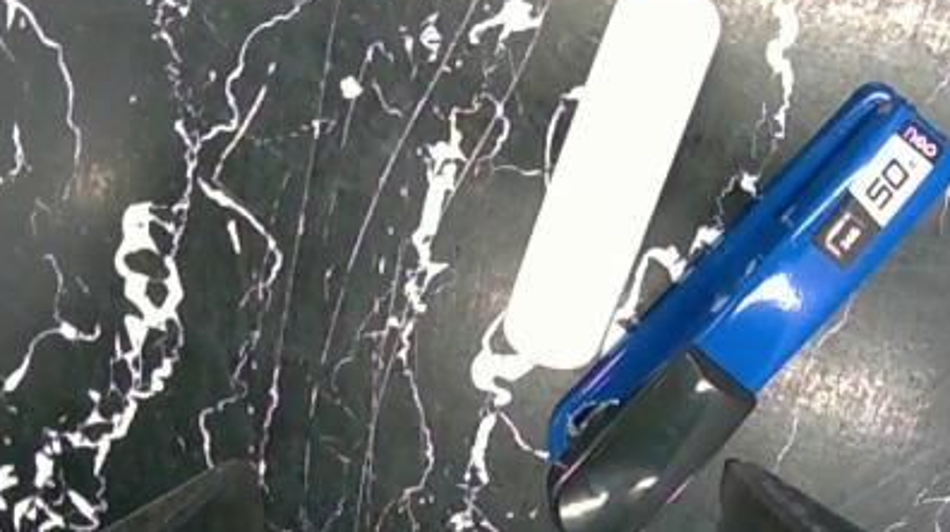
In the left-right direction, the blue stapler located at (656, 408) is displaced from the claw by 44 mm right.
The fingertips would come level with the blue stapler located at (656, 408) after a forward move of 70 mm.
